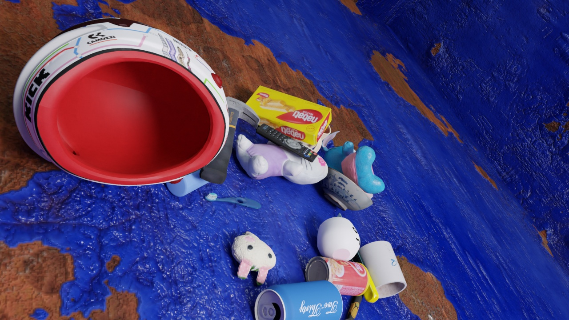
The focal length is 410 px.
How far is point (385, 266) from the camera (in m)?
0.878
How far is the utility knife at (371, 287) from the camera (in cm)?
91.2
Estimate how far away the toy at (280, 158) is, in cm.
91.0
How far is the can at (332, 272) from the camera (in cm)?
80.6
